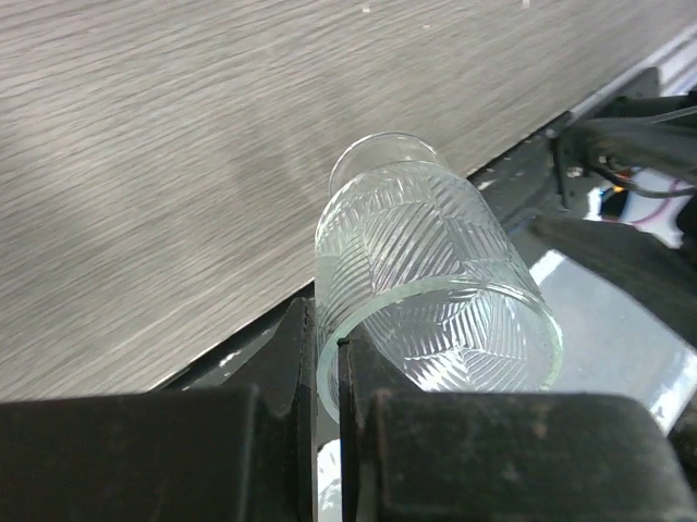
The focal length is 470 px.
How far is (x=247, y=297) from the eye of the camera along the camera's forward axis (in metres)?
0.258

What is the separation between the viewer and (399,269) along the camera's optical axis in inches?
4.64

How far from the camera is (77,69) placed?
191mm

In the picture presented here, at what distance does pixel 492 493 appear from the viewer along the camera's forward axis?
1.20 inches

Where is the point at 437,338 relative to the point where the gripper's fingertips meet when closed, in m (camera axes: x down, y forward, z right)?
(0.006, 0.002, 0.033)

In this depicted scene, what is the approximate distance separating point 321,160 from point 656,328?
1.929 ft

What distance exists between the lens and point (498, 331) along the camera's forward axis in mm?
143

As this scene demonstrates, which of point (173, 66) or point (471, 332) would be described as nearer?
point (471, 332)

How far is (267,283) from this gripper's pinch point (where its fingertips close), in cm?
12.2

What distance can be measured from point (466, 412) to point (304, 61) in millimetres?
251

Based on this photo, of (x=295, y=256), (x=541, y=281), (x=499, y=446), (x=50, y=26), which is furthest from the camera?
(x=541, y=281)

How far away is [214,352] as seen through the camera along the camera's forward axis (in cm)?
25.2

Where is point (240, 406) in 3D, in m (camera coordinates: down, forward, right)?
(0.013, 0.041, -0.009)

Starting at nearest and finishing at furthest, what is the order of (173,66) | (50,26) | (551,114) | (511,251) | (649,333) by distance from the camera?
(511,251) < (50,26) < (173,66) < (551,114) < (649,333)

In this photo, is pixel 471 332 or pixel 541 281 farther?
pixel 541 281

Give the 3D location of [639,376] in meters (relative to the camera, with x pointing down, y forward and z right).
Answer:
(0.156, 0.633, 0.392)

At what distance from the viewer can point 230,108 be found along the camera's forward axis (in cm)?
23.4

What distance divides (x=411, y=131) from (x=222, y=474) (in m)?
0.293

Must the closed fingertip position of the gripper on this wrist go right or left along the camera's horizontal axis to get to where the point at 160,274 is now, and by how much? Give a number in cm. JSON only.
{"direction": "left", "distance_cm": 8.6}

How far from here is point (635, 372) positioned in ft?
2.041

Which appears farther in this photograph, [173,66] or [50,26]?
[173,66]

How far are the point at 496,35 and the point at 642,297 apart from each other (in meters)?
0.244

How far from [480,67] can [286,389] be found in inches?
12.69

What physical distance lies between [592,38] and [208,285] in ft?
1.326

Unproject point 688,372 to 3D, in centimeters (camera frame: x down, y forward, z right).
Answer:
(18.1, 76.3, 55.3)

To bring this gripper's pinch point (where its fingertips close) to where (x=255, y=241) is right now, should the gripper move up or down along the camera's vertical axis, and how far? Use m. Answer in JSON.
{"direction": "up", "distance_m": 0.029}

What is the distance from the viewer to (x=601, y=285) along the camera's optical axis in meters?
0.516
